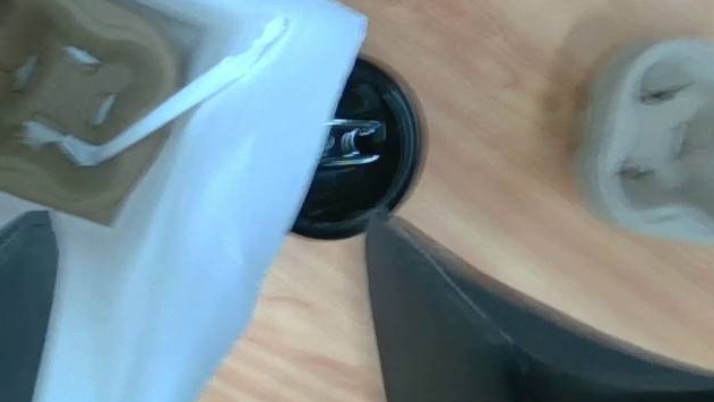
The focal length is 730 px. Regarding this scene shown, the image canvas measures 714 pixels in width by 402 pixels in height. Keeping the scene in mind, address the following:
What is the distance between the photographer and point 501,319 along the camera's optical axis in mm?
95

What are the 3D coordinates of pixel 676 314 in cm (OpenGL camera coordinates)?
(19.8, -7.1, -52.1)

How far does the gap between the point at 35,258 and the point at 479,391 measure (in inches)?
3.16

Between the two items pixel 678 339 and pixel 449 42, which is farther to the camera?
pixel 678 339

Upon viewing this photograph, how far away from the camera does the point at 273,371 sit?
1.447 feet

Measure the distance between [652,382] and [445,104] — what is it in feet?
1.25

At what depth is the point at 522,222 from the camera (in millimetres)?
474

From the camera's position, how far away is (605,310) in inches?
19.86

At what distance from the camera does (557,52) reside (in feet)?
1.51

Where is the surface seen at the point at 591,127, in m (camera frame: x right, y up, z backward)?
(0.122, 0.040, -0.419)

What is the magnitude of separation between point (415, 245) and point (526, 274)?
37.2 cm

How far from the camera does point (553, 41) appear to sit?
45.8cm

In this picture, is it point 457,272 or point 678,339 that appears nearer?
point 457,272

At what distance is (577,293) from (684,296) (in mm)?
75

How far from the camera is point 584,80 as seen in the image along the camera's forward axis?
1.538 feet

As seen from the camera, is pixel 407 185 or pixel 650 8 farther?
pixel 650 8

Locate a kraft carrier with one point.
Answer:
[63,79]

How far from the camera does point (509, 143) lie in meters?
0.46
